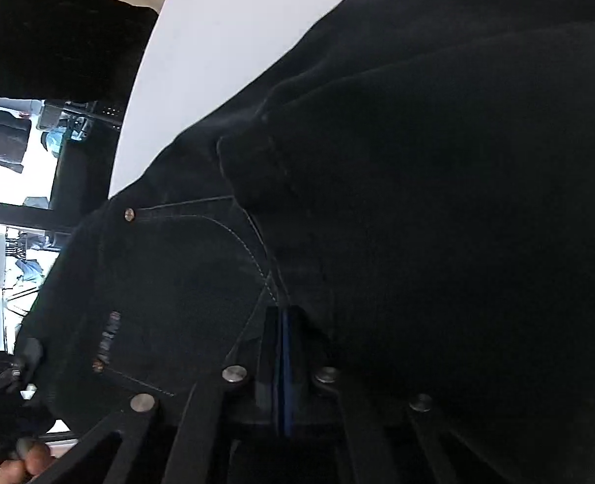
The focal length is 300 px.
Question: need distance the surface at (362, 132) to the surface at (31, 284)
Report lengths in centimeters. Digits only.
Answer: 242.2

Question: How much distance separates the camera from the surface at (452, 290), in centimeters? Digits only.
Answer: 11.1

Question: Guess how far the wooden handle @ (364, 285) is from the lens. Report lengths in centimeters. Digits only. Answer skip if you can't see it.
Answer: skip

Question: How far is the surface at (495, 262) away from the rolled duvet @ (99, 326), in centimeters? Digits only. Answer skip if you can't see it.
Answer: skip

